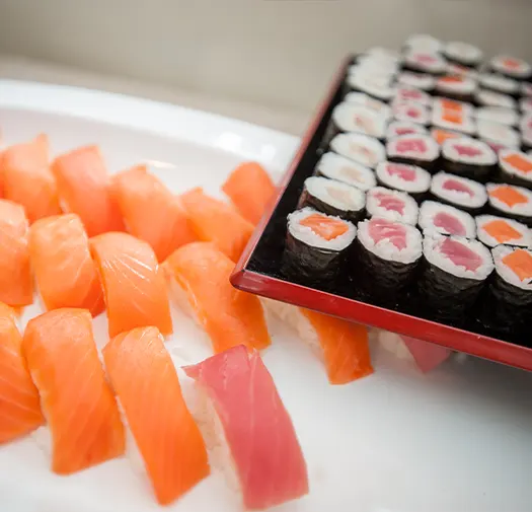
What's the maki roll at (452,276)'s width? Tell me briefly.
Just about 25 mm.
